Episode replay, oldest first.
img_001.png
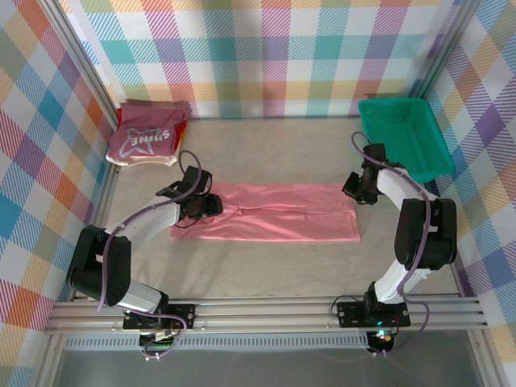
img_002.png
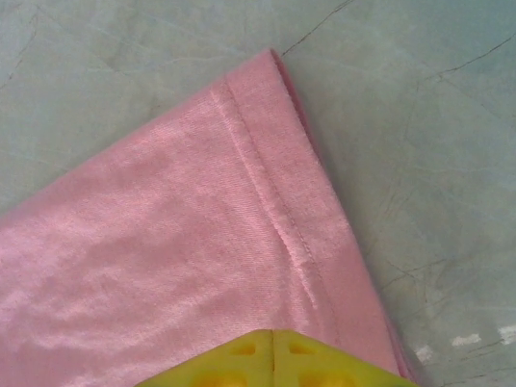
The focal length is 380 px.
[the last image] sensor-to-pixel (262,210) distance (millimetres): 124
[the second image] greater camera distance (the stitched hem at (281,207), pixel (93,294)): pixel (93,294)
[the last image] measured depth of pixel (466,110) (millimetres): 110
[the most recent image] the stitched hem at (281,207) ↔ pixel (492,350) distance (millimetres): 84
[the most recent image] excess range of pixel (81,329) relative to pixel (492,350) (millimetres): 47
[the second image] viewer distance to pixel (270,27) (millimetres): 123
